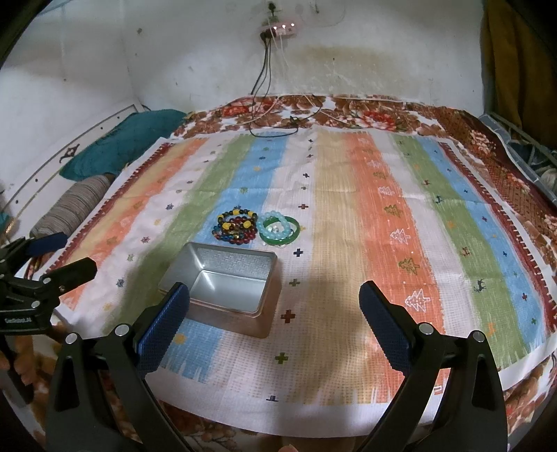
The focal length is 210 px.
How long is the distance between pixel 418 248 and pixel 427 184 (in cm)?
24.2

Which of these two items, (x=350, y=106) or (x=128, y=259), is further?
(x=350, y=106)

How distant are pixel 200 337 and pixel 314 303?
0.161 metres

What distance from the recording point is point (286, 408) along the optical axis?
16.6cm

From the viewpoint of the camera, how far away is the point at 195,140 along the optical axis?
81.2 centimetres

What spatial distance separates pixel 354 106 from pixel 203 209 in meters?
0.788

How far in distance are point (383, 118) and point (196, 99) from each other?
0.984 m

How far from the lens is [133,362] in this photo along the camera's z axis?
49 mm

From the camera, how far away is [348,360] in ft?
0.680

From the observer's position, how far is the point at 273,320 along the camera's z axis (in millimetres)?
263

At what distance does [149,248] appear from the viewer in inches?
15.08

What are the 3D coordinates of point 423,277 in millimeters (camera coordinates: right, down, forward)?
(230, 79, 276)

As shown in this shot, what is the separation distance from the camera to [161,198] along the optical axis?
51.8 cm

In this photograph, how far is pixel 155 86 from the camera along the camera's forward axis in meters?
0.939

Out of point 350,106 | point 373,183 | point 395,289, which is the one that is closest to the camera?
point 395,289

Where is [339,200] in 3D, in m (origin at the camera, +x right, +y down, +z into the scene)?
(0.127, -0.054, 0.426)

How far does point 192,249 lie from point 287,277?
0.492 feet

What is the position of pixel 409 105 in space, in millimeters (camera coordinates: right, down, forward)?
(648, -600, 782)

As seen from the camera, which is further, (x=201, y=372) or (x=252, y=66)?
(x=252, y=66)

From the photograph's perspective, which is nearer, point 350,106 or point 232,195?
point 232,195

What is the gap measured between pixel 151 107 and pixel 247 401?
4.963 ft

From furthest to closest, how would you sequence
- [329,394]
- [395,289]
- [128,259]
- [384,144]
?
[384,144], [128,259], [395,289], [329,394]

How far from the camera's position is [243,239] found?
1.248ft
